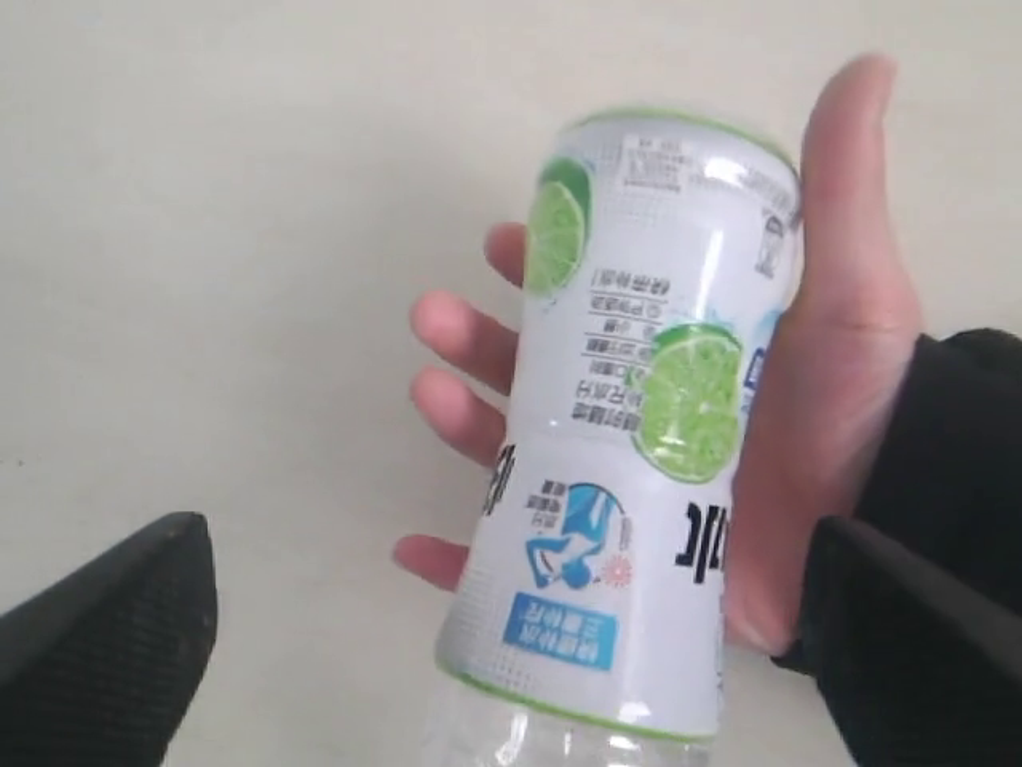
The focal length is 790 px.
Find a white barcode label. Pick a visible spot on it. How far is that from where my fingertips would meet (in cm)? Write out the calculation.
Where the fingertips would meet: at (504, 562), depth ≈ 12.0 cm
White barcode label: at (655, 163), depth ≈ 15.0 cm
Forward = object depth - fingertip depth = 15.0 - 12.0 = 3.0 cm
Right of the fingertips ≈ 2.8 cm
Down from the fingertips ≈ -6.8 cm
Distance = sqrt(forward^2 + right^2 + down^2) = sqrt(3.0^2 + 2.8^2 + (-6.8)^2) = 7.9 cm
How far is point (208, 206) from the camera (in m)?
0.335
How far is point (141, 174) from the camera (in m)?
0.345
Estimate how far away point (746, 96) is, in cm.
30.2
